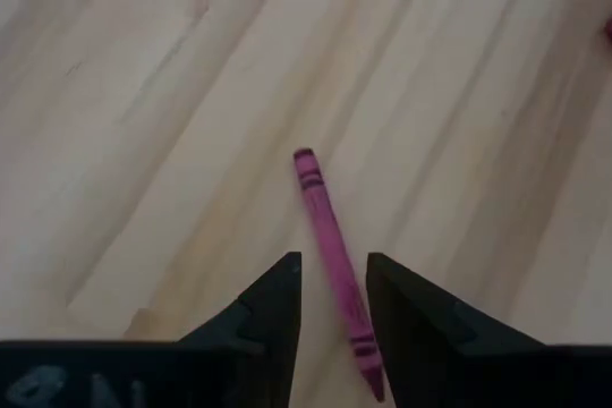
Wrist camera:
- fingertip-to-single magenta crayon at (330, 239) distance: 0.8 inches.
